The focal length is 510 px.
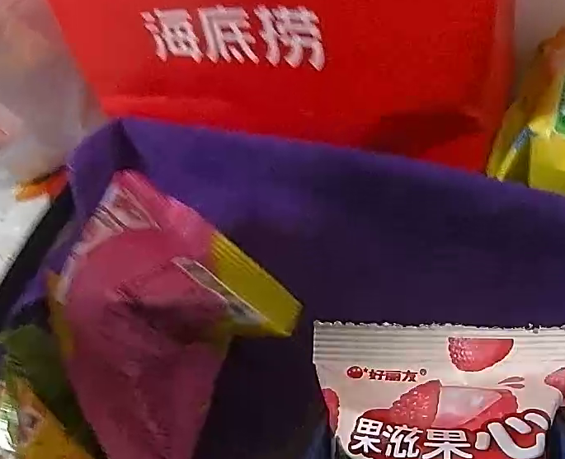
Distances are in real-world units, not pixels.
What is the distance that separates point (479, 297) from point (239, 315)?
0.316ft

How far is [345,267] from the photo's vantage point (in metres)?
0.222

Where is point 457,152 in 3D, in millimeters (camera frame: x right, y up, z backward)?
(73, 34, -206)

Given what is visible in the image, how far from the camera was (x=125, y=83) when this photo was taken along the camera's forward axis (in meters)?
0.269

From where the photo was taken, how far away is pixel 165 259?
18.3 centimetres

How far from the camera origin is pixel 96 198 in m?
0.269

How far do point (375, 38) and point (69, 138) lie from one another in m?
0.231

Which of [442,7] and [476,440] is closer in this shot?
[476,440]

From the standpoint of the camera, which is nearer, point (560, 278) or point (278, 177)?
point (560, 278)

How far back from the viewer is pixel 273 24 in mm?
194

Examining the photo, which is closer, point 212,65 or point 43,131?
point 212,65

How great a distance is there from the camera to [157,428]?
0.516 ft

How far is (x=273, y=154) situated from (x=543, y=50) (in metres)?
0.148

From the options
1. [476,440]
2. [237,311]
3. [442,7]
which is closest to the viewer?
[476,440]

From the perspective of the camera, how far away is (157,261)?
181 mm

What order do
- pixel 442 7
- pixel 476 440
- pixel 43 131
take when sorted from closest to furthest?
pixel 476 440 < pixel 442 7 < pixel 43 131

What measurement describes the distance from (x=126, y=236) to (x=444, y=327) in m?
0.121

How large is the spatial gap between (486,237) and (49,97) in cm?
27.6

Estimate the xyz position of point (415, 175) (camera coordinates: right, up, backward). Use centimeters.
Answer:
(5.4, 2.3, -20.6)

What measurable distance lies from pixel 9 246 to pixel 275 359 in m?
0.216

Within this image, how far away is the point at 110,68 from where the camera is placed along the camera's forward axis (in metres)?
0.264

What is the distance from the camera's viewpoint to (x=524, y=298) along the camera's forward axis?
0.608 ft

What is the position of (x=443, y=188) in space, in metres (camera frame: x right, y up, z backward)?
(0.065, 0.018, -0.201)
